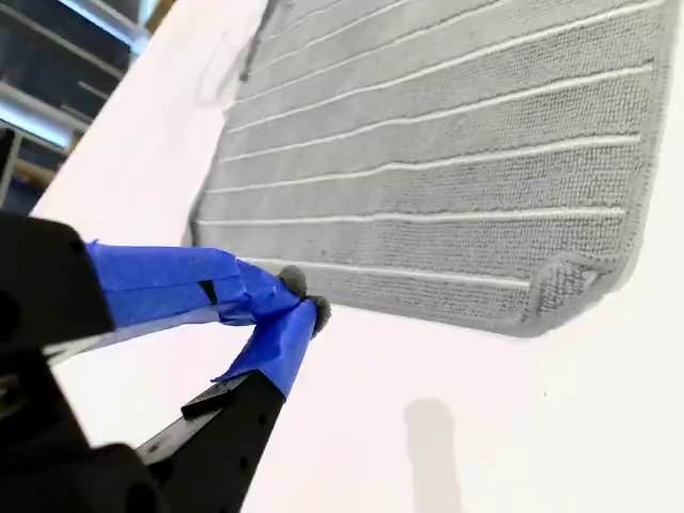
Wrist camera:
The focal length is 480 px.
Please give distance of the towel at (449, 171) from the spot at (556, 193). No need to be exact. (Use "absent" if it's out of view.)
5 cm
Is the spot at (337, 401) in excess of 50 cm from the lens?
no
